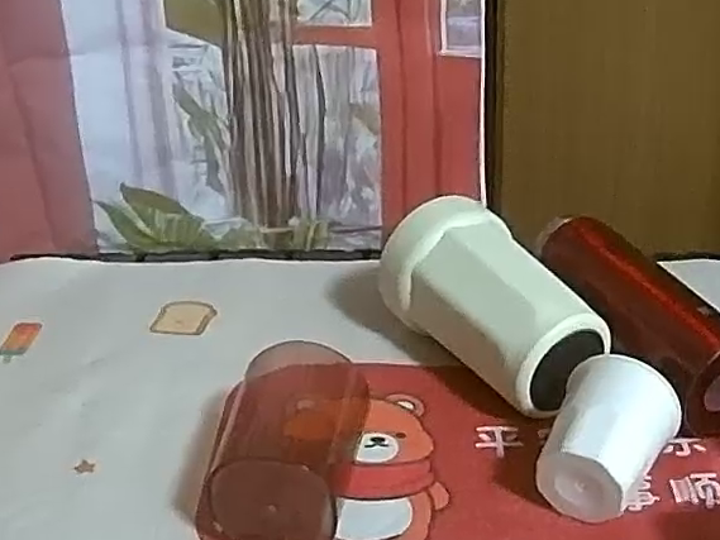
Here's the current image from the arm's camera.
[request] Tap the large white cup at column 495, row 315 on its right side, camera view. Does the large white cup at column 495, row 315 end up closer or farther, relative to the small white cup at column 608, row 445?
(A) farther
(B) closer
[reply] (A) farther
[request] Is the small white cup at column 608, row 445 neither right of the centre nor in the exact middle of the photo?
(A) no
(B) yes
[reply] (A) no
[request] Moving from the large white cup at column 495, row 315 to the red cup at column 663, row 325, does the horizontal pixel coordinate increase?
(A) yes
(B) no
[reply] (A) yes
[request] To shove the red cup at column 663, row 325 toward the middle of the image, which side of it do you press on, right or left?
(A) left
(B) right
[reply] (B) right
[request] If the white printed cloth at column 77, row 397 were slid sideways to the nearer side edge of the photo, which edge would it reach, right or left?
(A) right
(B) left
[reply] (B) left
